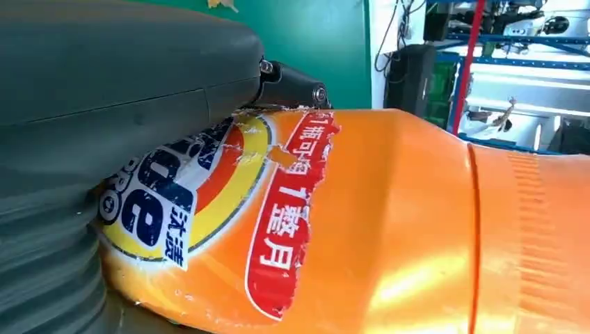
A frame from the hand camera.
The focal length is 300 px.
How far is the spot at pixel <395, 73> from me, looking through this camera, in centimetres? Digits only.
91.7
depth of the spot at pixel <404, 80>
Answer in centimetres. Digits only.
92.4
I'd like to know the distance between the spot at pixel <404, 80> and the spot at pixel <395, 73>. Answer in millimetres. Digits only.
37
